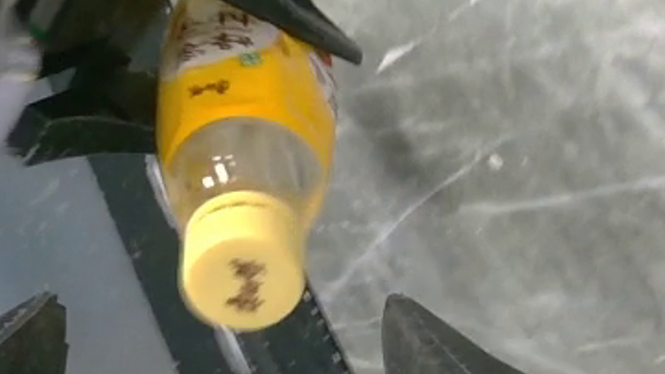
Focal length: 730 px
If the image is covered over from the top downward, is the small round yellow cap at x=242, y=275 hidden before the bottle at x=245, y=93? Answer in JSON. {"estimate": "no"}
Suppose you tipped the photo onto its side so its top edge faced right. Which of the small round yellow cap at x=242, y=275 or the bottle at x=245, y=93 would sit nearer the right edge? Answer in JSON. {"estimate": "the bottle"}
